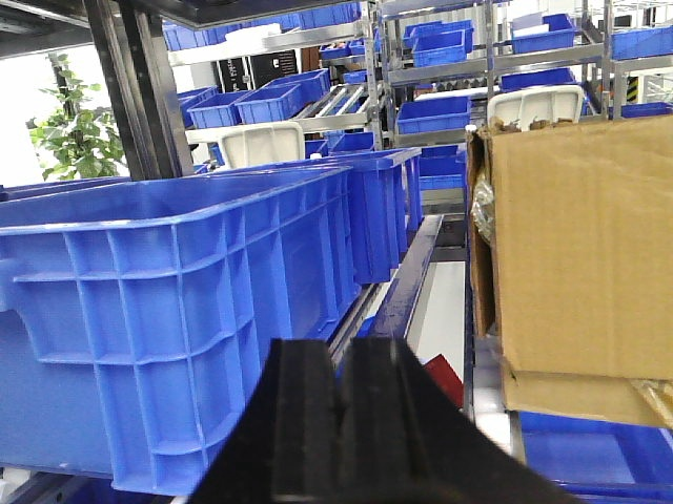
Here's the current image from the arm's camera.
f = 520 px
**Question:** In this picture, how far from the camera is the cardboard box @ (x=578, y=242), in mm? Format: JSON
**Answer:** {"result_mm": 313}

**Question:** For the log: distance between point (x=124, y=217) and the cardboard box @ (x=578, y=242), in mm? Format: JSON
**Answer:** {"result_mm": 566}

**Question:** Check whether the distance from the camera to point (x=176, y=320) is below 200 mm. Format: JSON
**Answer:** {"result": false}

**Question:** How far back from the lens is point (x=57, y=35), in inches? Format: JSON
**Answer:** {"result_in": 40.2}

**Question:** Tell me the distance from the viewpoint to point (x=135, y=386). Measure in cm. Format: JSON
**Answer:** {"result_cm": 29.6}

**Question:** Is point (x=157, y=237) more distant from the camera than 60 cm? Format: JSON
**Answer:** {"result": false}

